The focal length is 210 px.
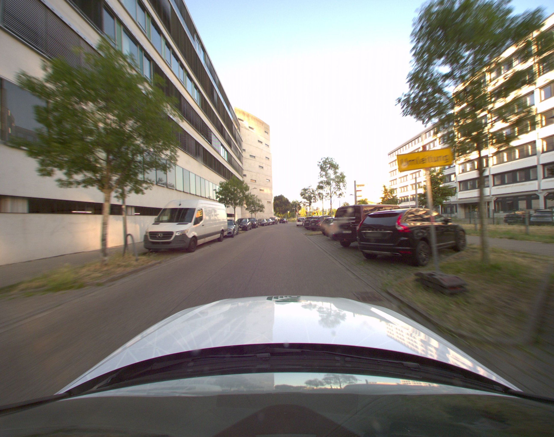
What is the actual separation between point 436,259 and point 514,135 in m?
3.81

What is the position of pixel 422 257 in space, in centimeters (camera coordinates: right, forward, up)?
(403, 591, -114)

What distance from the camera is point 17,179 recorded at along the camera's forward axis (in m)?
7.28

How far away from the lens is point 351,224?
901cm

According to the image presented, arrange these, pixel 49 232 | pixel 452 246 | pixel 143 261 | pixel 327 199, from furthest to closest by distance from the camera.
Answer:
pixel 327 199 > pixel 49 232 > pixel 452 246 > pixel 143 261

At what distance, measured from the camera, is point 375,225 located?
6.03 meters

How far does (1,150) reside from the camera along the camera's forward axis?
6.90 m

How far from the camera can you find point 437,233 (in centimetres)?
657

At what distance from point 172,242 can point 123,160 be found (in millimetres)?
3990

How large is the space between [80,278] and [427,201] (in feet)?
122

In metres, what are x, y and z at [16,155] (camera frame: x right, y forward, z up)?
(-9.29, 7.30, 2.14)

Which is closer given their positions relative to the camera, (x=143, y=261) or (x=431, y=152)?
(x=431, y=152)

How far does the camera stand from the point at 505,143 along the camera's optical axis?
423 centimetres

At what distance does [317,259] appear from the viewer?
300 inches

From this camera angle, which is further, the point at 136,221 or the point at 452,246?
the point at 136,221

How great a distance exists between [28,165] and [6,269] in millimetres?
3886

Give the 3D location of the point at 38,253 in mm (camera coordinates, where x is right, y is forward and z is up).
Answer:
(-9144, 7816, -1341)

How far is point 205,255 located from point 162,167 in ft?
12.0

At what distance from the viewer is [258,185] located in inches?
2188

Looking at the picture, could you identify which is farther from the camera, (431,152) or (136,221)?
(136,221)

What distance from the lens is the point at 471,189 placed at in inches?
1401

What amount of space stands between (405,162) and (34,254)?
12375 mm

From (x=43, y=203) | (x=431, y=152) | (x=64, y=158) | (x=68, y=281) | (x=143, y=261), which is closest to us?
(x=431, y=152)
